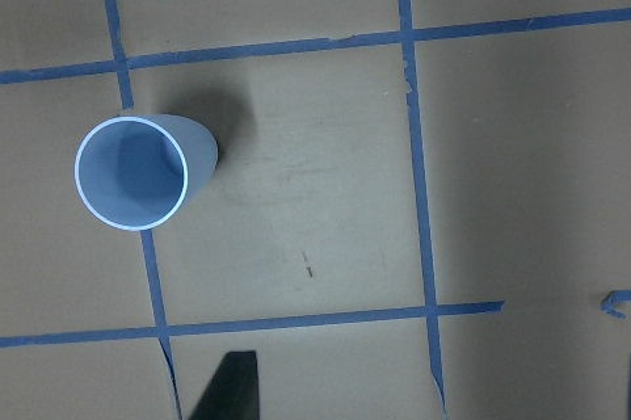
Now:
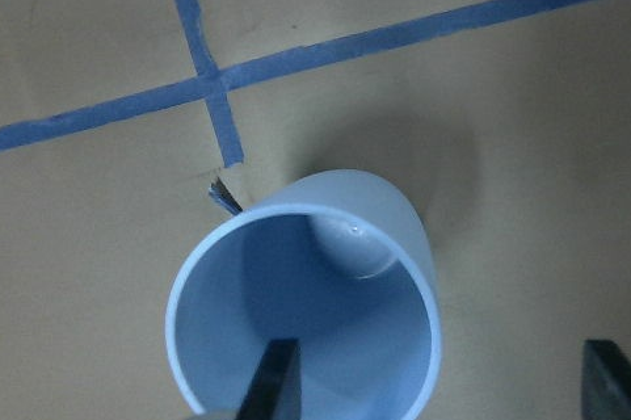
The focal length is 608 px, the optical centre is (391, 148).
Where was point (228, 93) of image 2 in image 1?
[129, 70]
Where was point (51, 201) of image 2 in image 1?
[24, 115]
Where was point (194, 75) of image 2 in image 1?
[112, 58]
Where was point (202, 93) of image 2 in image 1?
[115, 69]
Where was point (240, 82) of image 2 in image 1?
[136, 65]
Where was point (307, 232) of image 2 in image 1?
[160, 147]
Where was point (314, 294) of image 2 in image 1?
[159, 180]
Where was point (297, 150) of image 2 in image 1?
[162, 105]
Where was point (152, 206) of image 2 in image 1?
[80, 125]
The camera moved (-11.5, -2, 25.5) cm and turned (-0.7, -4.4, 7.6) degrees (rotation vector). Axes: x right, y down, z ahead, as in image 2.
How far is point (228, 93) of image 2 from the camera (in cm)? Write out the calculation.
Same point in image 1: (129, 70)
Lens distortion: small
Without the rotation = (129, 70) rotated by (0.7, 4.4, -7.6) degrees = (174, 96)
Disparity in x = 174 - 228 = -54 px
Pixels from centre = 174 - 391 = -217 px
Depth = (focal length * move right - pixels from centre * move ahead) / disparity = (608 * (-11.5) - (-217) * 25.5) / (-54) = (-6992 - (-5533.5)) / (-54) = -1458.5 / (-54) = 27.0 cm
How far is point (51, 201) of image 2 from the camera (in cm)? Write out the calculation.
Same point in image 1: (24, 115)
Lens distortion: small
Without the rotation = (24, 115) rotated by (0.7, 4.4, -7.6) degrees = (83, 153)
Disparity in y = 153 - 201 = -48 px
Pixels from centre = 153 - 148 = 5 px
Depth = (focal length * move down - pixels from centre * move ahead) / disparity = (608 * (-2) - 5 * 25.5) / (-48) = (-1216 - 127.5) / (-48) = -1343.5 / (-48) = 28.0 cm
